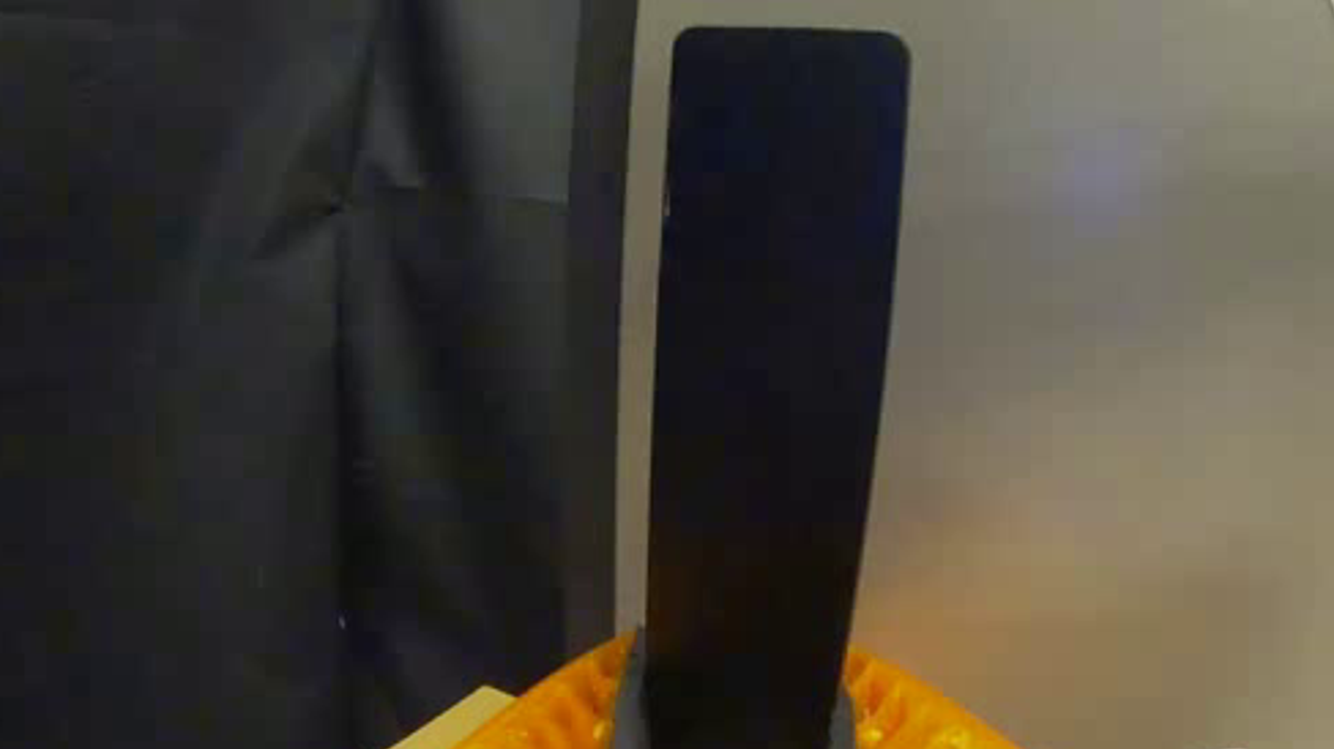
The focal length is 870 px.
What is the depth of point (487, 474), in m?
0.929
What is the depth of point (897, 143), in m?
0.108
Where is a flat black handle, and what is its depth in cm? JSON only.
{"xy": [766, 405], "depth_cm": 11.8}
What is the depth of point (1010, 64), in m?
0.133
